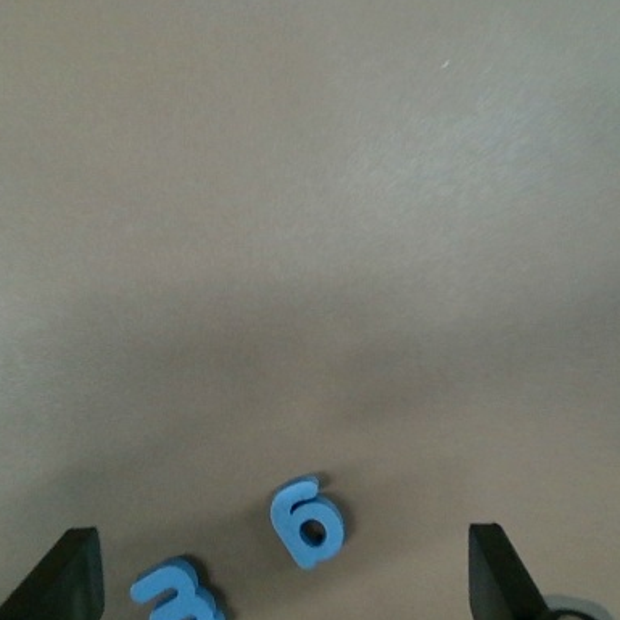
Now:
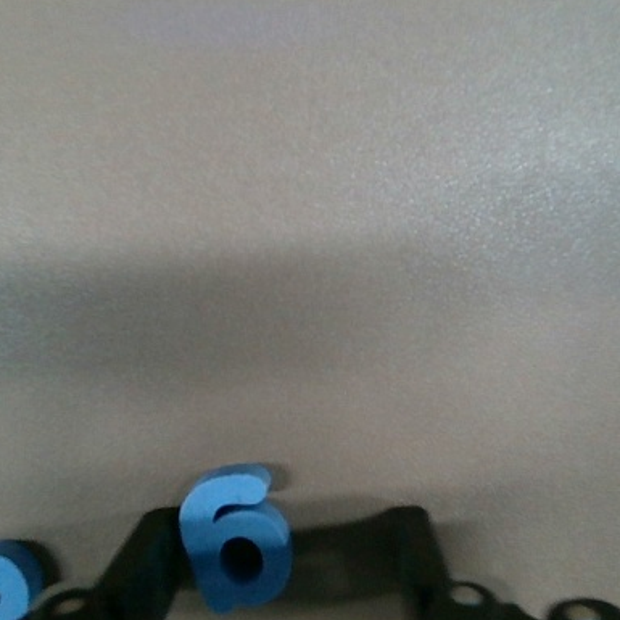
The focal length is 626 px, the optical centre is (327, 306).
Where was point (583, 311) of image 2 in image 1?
[477, 336]
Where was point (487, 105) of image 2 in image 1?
[388, 232]
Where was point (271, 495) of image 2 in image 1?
[321, 490]
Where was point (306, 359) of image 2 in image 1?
[321, 405]
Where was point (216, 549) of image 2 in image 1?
[296, 529]
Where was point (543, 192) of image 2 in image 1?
[434, 273]
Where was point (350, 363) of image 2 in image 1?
[347, 401]
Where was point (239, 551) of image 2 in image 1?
[310, 528]
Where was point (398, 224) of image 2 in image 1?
[354, 313]
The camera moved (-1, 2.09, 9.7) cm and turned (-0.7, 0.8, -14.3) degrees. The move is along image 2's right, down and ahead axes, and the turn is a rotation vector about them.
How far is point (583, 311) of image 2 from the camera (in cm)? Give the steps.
In image 1: (477, 336)
Lens distortion: small
Without the rotation = (477, 336) rotated by (0.7, -0.8, 14.3) degrees = (457, 363)
Disparity in x = 457 − 583 = -126 px
Pixels from centre = 457 − 327 = 130 px
Depth = (focal length × move right − pixels from centre × move ahead) / disparity = (626 × (-1) − 130 × 9.7) / (-126) = (-626 − 1261) / (-126) = -1887 / (-126) = 15.0 cm
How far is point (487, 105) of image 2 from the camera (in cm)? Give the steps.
In image 1: (388, 232)
Lens distortion: small
Without the rotation = (388, 232) rotated by (0.7, -0.8, 14.3) degrees = (397, 241)
Disparity in y = 241 − 105 = 136 px
Pixels from centre = 241 − 306 = -65 px
Depth = (focal length × move down − pixels from centre × move ahead) / disparity = (626 × 2.09 − (-65) × 9.7) / 136 = (1308.34 − (-630.5)) / 136 = 1938.84 / 136 = 14.3 cm
